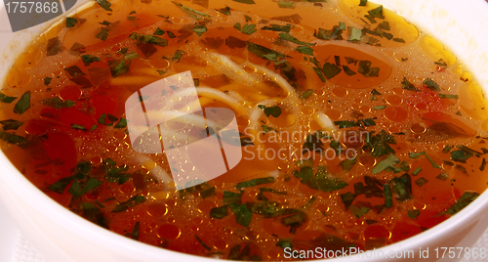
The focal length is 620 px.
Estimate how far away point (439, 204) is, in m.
0.190
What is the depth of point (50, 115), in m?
0.205
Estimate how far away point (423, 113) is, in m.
0.220
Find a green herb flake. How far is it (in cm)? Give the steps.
Location: (319, 179)
Edge pixels: (293, 172), (345, 187)
Size in the image = √((345 - 293)² + (187 - 172)²) = 54 px
Actual size ≈ 1.7 cm
Depth = focal length × actual size / size in the image = 620 × 1.7 / 54 = 19.5 cm
